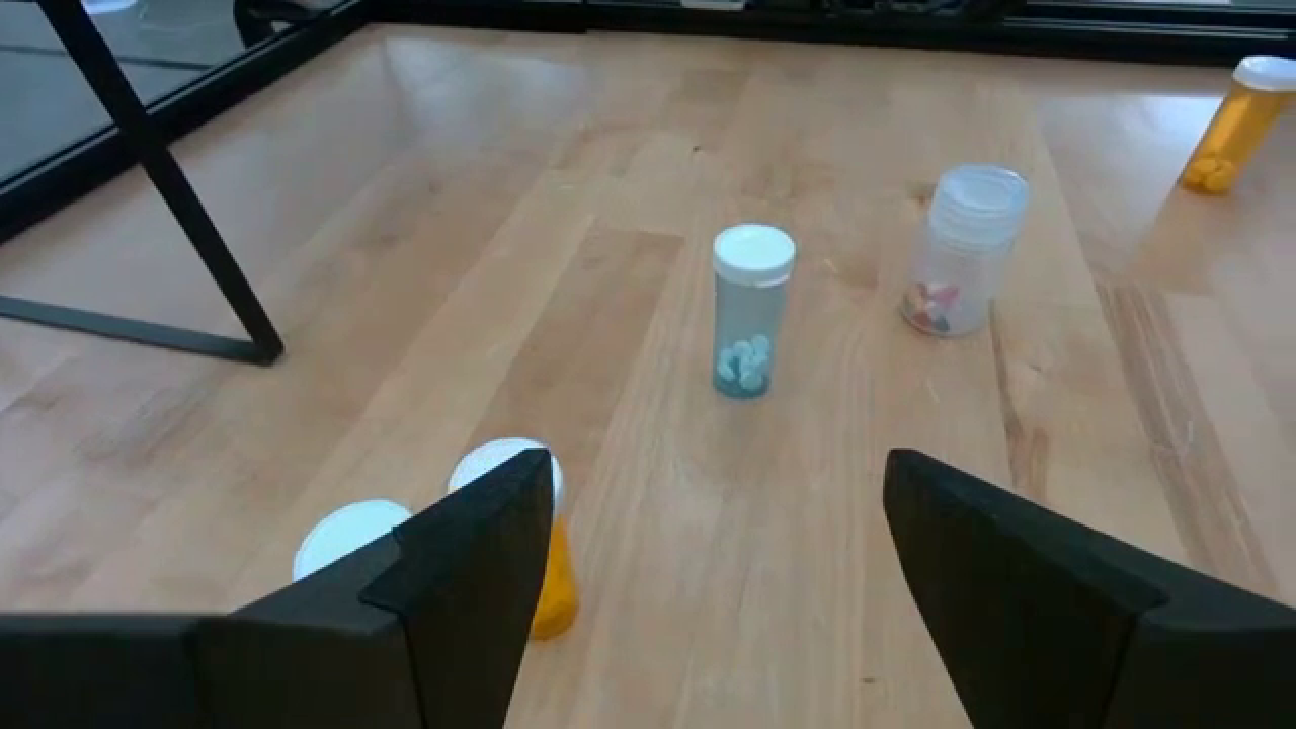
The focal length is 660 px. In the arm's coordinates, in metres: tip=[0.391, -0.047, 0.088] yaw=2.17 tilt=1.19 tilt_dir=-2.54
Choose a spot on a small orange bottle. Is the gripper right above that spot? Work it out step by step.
Small orange bottle: pixel (1262, 90)
Spot straight below the gripper: (689, 705)
Offset right in the image ≈ 0.270 m
Offset up in the image ≈ 0.243 m
Image right, in the arm's axes = (cos(yaw), sin(yaw)) = (cos(2.17), sin(2.17)) = (-0.564, 0.826)
Image up, in the arm's axes = (-sin(yaw), cos(yaw)) = (-0.826, -0.564)
Move = offset right · image right + offset up · image up = 0.270 · (-0.564, 0.826) + 0.243 · (-0.826, -0.564) = (-0.353, 0.086) m
Target = tip + move = (0.391, -0.047) + (-0.353, 0.086) = (0.038, 0.039) m
Length of the move = √((-0.353)² + 0.086²) = 0.363 m
Lined up (within 0.02 m)? 0.363 ≥ 0.02, so no
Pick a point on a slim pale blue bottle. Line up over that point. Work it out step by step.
Slim pale blue bottle: pixel (754, 246)
Spot straight below the gripper: (689, 705)
Offset right in the image ≈ 0.022 m
Offset up in the image ≈ 0.117 m
Image right, in the arm's axes = (cos(yaw), sin(yaw)) = (cos(2.17), sin(2.17)) = (-0.564, 0.826)
Image up, in the arm's axes = (-sin(yaw), cos(yaw)) = (-0.826, -0.564)
Move = offset right · image right + offset up · image up = 0.022 · (-0.564, 0.826) + 0.117 · (-0.826, -0.564) = (-0.109, -0.048) m
Target = tip + move = (0.391, -0.047) + (-0.109, -0.048) = (0.282, -0.095) m
Length of the move = √((-0.109)² + (-0.048)²) = 0.119 m
Lined up before moving (within 0.02 m)? 0.119 ≥ 0.02, so no
